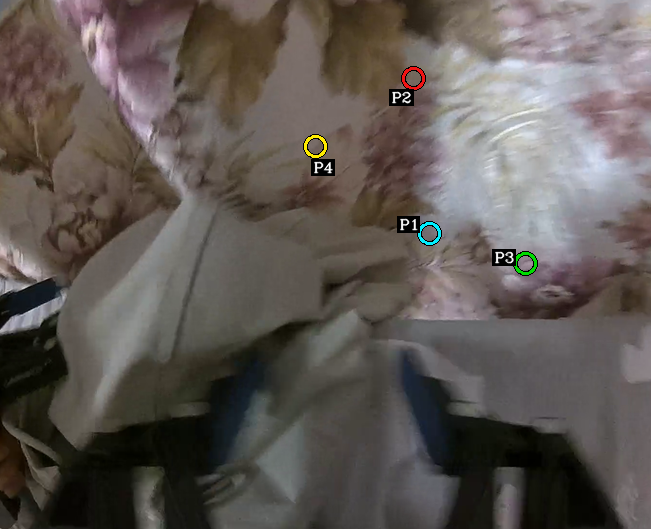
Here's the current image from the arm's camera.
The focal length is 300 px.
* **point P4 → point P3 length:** 17.7 cm
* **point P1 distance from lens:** 27.4 cm
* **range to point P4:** 15.9 cm
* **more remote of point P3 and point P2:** point P3
